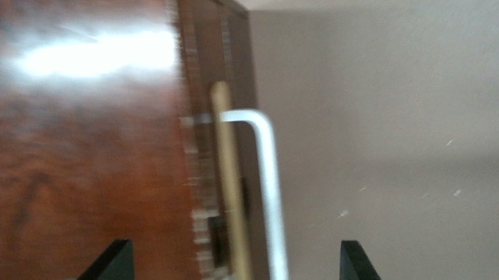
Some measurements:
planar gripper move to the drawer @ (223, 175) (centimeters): left: 1 / up: 2
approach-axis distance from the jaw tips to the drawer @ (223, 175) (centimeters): 8
